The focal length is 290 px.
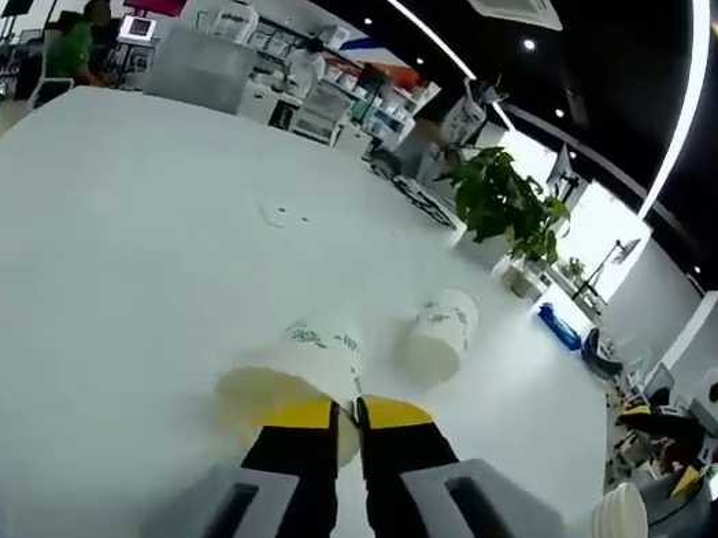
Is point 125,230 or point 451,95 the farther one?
point 451,95

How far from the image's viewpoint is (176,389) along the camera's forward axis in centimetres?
13.3

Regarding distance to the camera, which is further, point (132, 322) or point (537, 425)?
point (537, 425)

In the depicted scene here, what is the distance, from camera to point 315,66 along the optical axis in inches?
123.66

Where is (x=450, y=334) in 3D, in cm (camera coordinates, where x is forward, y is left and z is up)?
(23.7, -7.9, -5.7)

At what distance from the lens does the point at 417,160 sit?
1.45 metres

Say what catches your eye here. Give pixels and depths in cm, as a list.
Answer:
- white paper cup [313,360]: 12.1 cm
- white table [107,248]: 17.0 cm

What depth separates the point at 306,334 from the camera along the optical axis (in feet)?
0.46

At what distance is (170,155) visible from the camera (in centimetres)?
34.2

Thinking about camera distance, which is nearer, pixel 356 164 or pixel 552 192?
pixel 356 164

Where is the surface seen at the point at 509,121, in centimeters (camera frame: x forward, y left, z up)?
(507.0, -329.4, 315.9)

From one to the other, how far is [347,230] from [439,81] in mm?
6528

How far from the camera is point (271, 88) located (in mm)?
2489

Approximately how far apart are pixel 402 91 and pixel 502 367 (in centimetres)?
595.0

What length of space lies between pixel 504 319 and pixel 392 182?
2.171 feet

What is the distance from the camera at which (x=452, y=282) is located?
0.50 metres

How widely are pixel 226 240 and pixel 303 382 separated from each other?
0.688 ft

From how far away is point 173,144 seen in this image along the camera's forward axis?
375 millimetres
